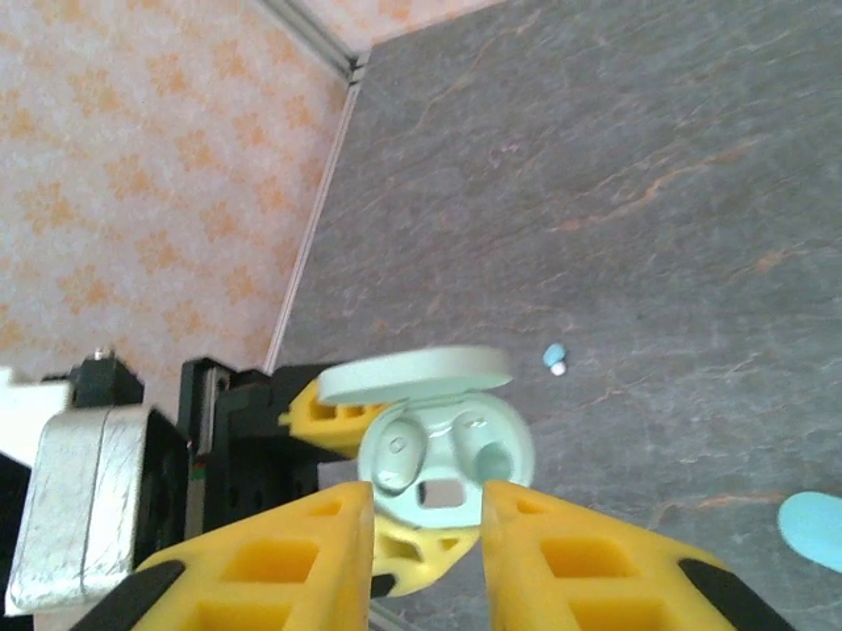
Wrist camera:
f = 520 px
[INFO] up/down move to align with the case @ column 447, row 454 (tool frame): down 1.5 inches
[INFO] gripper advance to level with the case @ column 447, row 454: 2.3 inches
